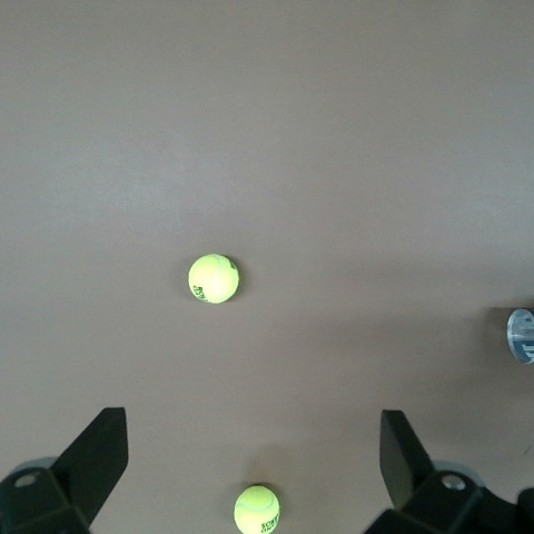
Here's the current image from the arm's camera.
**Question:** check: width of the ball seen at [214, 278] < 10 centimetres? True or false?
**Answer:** True

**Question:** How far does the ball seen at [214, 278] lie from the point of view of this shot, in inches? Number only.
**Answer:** 22.8

